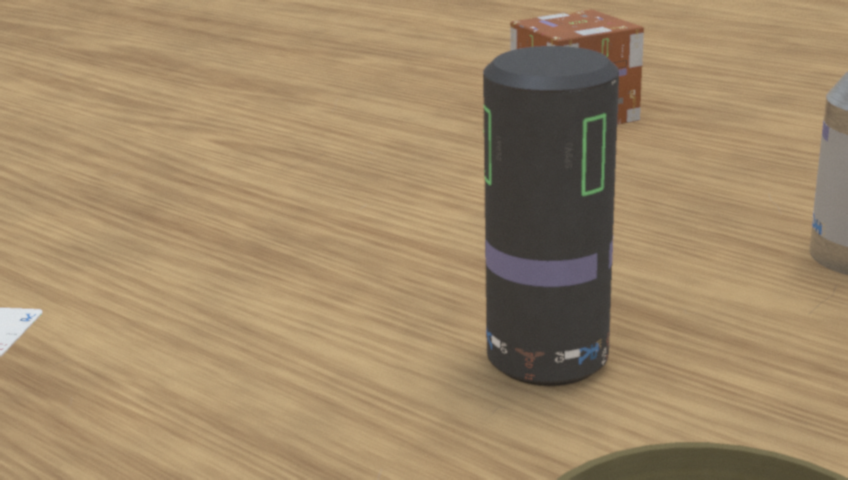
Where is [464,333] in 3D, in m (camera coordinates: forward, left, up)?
(0.536, -0.019, -0.043)

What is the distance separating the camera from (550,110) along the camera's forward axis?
43.8 centimetres

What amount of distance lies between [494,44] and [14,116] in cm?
40.0

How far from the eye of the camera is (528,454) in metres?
0.45

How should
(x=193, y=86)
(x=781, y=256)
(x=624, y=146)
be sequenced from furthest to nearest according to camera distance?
1. (x=193, y=86)
2. (x=624, y=146)
3. (x=781, y=256)

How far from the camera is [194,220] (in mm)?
671

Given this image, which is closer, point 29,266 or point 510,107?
point 510,107

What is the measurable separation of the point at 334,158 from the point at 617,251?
0.22 meters

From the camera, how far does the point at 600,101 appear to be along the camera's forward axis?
0.44m

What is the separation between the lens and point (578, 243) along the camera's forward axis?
0.46 meters

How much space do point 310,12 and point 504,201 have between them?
0.73m

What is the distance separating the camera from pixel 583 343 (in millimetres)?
482

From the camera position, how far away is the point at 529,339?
18.89 inches

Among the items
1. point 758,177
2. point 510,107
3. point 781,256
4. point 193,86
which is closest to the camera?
point 510,107

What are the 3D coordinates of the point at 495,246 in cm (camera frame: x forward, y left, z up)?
(47.5, -2.9, -0.3)

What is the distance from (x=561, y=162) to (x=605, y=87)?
1.29 inches

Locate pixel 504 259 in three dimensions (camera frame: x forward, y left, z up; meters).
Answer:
(0.472, -0.032, -0.008)

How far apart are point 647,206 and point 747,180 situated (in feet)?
0.25

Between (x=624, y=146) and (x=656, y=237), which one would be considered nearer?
(x=656, y=237)

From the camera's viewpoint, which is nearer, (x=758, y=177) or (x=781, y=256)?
(x=781, y=256)

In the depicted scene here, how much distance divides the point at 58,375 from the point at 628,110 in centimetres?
44.2

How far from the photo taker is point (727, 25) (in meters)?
1.05

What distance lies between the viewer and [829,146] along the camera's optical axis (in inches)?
22.40
